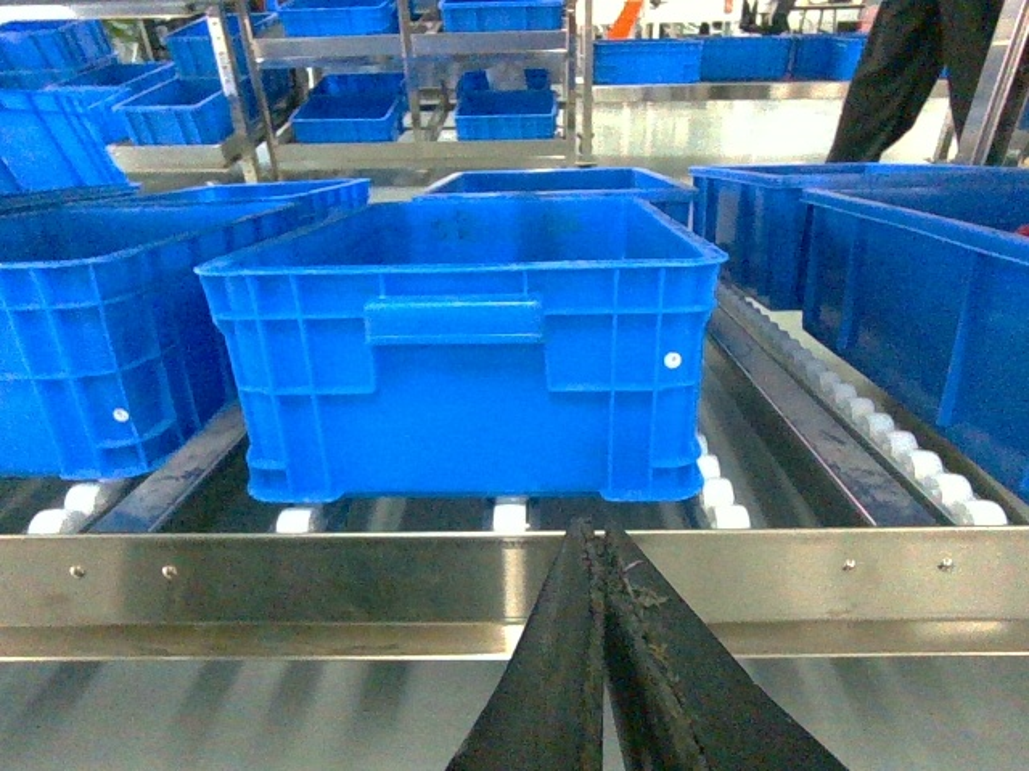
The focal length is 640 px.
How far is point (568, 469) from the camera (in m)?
0.42
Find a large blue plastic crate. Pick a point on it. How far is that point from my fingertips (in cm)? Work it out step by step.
Where the fingertips would meet: pixel (583, 545), depth ≈ 10.1 cm
Large blue plastic crate: pixel (470, 330), depth ≈ 37.0 cm
Forward = object depth − fingertip depth = 37.0 − 10.1 = 26.9 cm
Right of the fingertips ≈ -4.1 cm
Down from the fingertips ≈ -6.3 cm
Total distance = √(forward² + right² + down²) = √(26.9² + (-4.1)² + (-6.3)²) = 27.9 cm
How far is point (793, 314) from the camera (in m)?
0.91
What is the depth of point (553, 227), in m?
0.77
